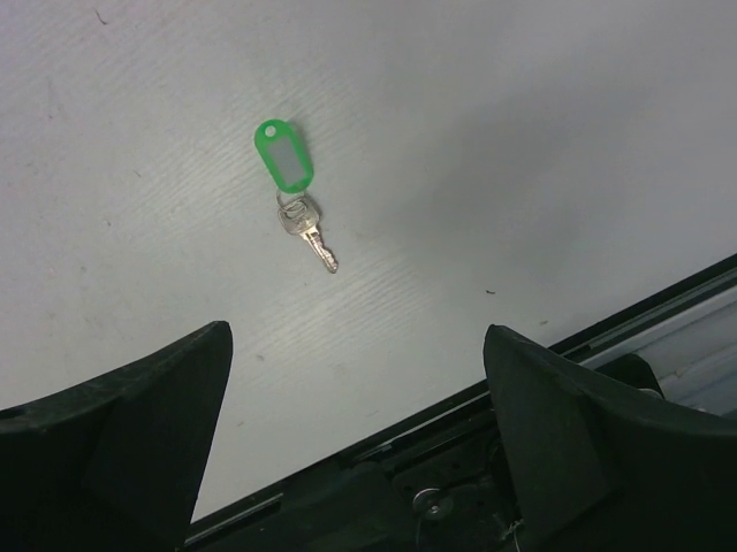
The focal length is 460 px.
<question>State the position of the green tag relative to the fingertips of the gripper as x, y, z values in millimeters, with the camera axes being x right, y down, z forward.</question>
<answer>(-45, -91, 98)</answer>
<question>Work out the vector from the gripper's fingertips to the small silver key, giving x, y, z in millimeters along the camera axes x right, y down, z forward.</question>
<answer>(-39, -55, 132)</answer>
